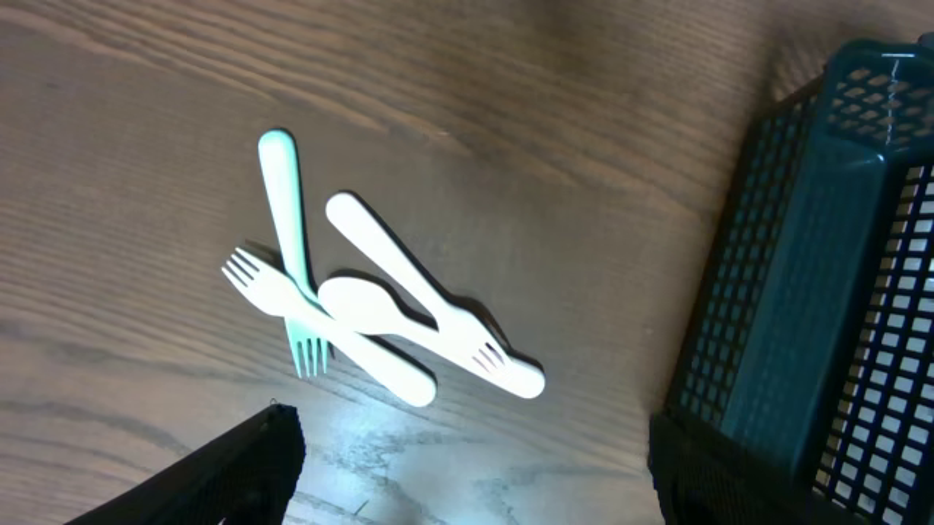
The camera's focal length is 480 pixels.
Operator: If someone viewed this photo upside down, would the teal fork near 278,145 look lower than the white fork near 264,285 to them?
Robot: yes
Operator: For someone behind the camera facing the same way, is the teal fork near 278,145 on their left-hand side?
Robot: yes
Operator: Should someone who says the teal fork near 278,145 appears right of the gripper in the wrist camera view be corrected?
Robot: yes
